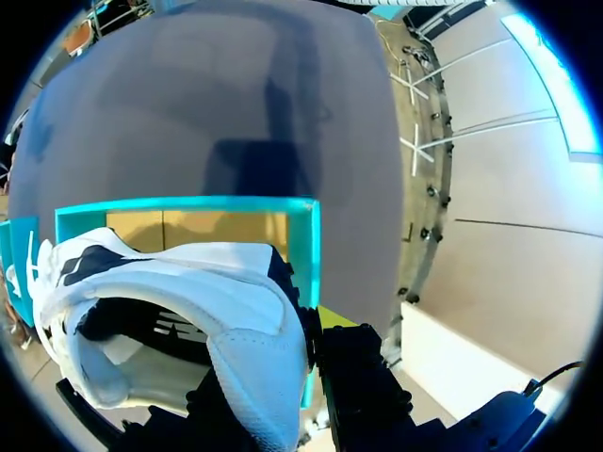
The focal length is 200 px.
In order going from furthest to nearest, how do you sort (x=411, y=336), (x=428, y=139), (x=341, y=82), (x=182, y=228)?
1. (x=428, y=139)
2. (x=411, y=336)
3. (x=341, y=82)
4. (x=182, y=228)

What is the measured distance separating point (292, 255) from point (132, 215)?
292 mm

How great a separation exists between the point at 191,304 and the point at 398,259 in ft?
1.325

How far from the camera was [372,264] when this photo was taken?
36.7cm

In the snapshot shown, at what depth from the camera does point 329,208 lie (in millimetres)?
338

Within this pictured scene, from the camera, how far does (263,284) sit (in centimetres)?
8.7

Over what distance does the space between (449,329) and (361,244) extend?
0.953 metres

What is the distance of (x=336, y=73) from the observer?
32.0 centimetres

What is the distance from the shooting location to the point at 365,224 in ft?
1.168

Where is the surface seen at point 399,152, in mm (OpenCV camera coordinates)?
(214, -168, 365)

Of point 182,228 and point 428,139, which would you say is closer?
point 182,228

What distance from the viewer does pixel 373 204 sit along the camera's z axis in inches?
14.06

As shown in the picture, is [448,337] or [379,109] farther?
[448,337]

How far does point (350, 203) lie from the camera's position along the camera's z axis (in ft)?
1.136

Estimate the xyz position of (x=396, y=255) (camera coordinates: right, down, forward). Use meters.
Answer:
(0.200, 0.052, 0.380)

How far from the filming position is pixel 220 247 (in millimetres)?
112

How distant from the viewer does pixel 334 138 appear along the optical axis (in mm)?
330

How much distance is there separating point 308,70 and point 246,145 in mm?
213

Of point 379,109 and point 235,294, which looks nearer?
point 235,294

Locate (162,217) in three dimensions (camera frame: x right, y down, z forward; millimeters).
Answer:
(-227, -23, 273)

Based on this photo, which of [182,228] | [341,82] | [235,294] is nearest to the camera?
[235,294]

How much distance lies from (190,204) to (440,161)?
1851 millimetres

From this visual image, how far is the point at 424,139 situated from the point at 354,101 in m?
1.410
